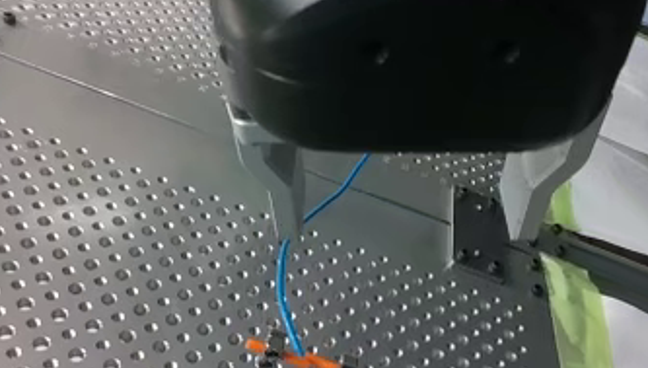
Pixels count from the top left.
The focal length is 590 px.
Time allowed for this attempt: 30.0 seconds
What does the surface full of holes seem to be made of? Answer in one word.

Metal

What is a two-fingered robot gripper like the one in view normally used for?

It is normally used for grasping, holding and moving objects.

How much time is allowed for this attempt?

The attempt is allowed 30.0 seconds.

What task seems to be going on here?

Robotic cable handling

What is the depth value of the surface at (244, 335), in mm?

Approximately 381 millimetres

